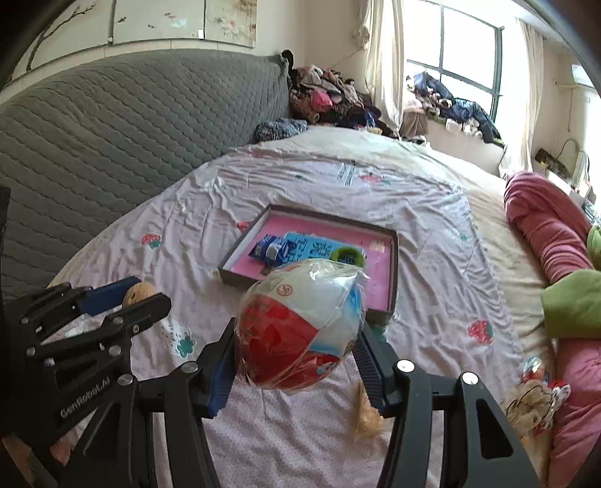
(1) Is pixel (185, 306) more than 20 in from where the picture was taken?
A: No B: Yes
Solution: A: No
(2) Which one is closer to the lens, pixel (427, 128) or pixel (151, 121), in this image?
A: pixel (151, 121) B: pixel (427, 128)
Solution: A: pixel (151, 121)
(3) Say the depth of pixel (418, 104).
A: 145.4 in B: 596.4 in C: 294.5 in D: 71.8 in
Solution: D: 71.8 in
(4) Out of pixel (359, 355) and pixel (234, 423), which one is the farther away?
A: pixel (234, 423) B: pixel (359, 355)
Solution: A: pixel (234, 423)
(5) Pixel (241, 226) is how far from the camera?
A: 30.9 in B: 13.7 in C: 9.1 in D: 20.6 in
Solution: D: 20.6 in
